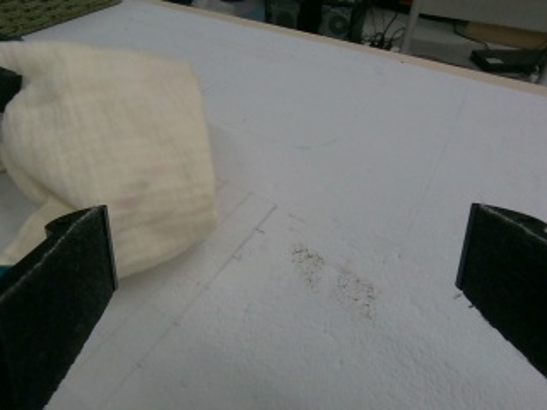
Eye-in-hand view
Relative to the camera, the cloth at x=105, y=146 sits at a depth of 175mm.
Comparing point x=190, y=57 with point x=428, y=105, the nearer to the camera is point x=428, y=105.
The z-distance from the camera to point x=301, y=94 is 339mm.
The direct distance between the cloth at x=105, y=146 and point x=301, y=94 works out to 208mm.
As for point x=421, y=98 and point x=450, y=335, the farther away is point x=421, y=98.
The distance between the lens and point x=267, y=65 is 380mm.
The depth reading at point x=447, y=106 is 334mm.
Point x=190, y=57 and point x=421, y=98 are 234mm apart.
